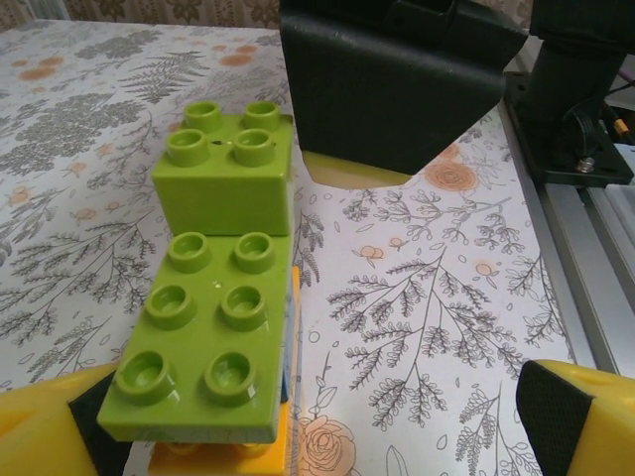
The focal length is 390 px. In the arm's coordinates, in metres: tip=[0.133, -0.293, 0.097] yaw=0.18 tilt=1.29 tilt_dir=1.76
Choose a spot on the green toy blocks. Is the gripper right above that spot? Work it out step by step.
Green toy blocks: pixel (213, 338)
Where the gripper would land: below the image
Error right in the image ~ -0.023 m
Error up in the image ~ -0.003 m
Image right, in the arm's axes = (cos(yaw), sin(yaw)) = (cos(0.18), sin(0.18)) = (0.984, 0.179)
Image up, in the arm's axes = (-sin(yaw), cos(yaw)) = (-0.179, 0.984)
Move = error right * image right + error up * image up = -0.023 * (0.984, 0.179) + (-0.003) * (-0.179, 0.984) = (-0.022, -0.007) m
Goal = tip + move = (0.133, -0.293) + (-0.022, -0.007) = (0.111, -0.300) m
Distance to move = sqrt((-0.022)**2 + (-0.007)**2) = 0.023 m
Lined up (within 0.02 m)? 0.023 >= 0.02, so no
